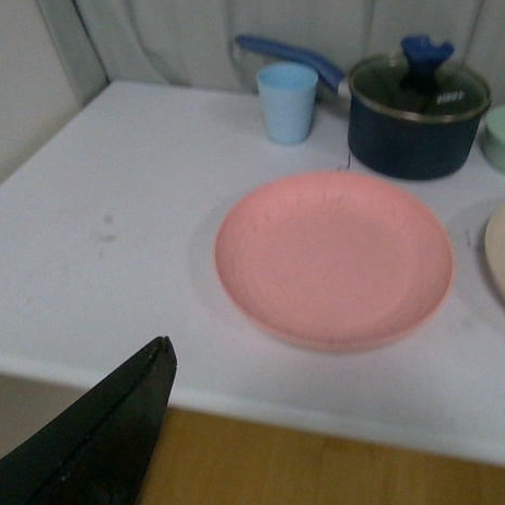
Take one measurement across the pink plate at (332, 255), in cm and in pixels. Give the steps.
True size ≈ 22.4 cm
Edges: (214, 260), (453, 260)
Size in pixels = 453 - 214 = 239 px
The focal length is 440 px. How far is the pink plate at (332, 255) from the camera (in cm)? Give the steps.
Depth = focal length * true size / size in pixels = 440 * 22.4 / 239 = 41.2 cm
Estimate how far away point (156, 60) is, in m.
0.656
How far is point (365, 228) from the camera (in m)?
0.477
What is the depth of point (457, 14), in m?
0.529
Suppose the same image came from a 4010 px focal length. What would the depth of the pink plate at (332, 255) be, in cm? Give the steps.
Depth = focal length * true size / size in pixels = 4010 * 22.4 / 239 = 375.8 cm
